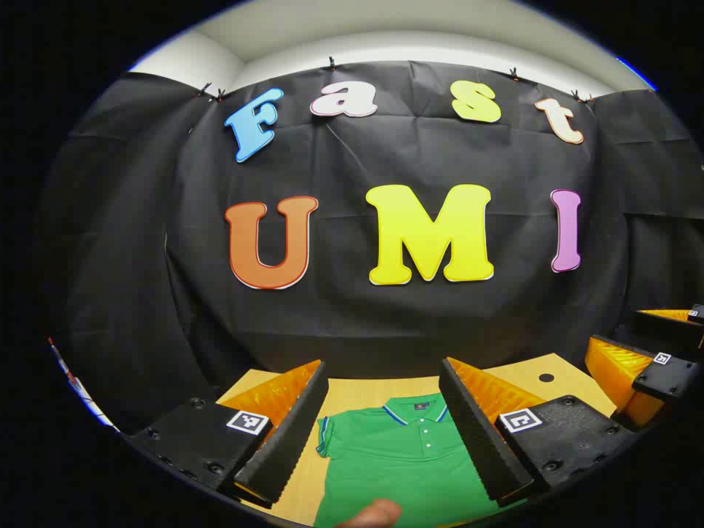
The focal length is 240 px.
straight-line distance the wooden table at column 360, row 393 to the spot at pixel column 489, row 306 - 45.0 centimetres
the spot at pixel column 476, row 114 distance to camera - 52.3 centimetres
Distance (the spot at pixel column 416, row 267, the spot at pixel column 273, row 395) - 52.9 centimetres
